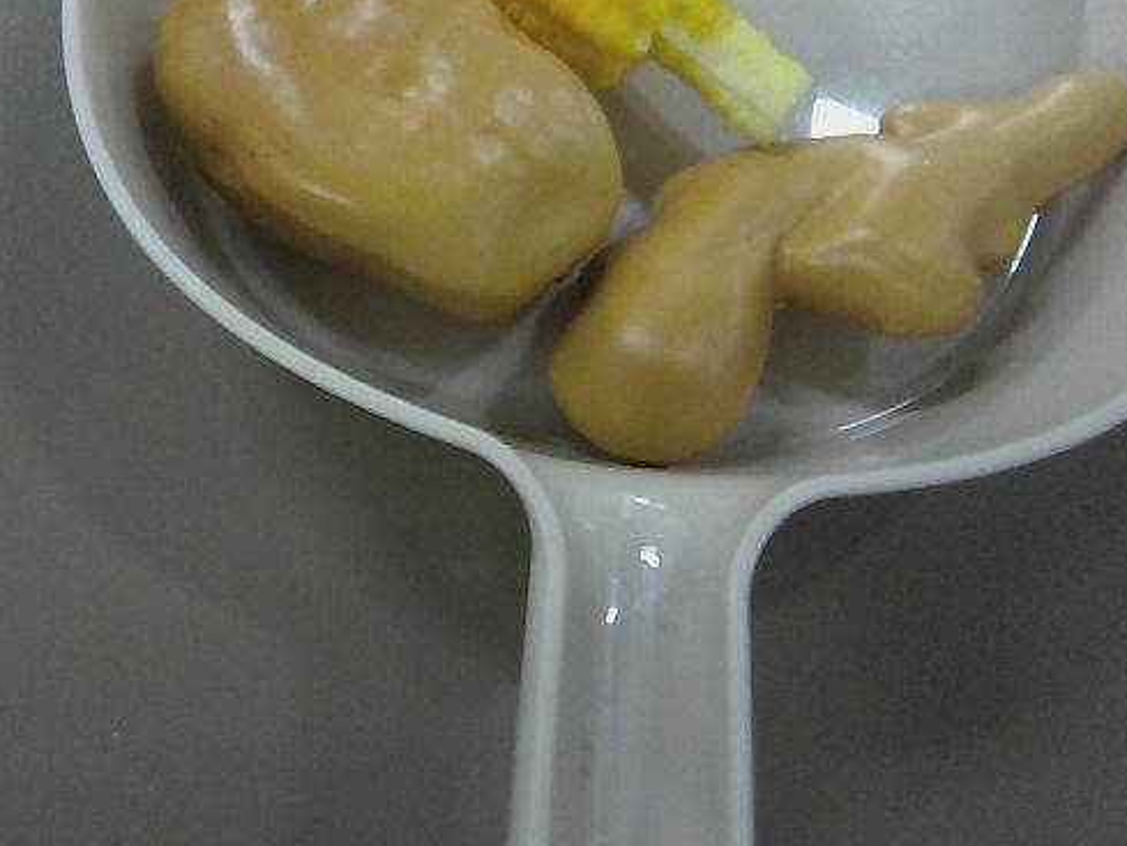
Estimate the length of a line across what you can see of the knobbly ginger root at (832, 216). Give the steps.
True size ≈ 4.0 cm
Edges: (798, 144), (888, 333)
Apparent size = √((888 - 798)² + (333 - 144)²) = 209 px
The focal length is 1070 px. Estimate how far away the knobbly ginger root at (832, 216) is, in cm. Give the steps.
Distance = focal length · true size / apparent size = 1070 · 4.0 / 209 = 20.5 cm
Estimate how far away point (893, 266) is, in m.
0.199
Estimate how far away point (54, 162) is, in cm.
23.8
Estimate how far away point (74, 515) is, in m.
0.221
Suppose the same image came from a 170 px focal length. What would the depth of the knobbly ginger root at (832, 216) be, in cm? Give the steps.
Distance = focal length · true size / apparent size = 170 · 4.0 / 209 = 3.3 cm
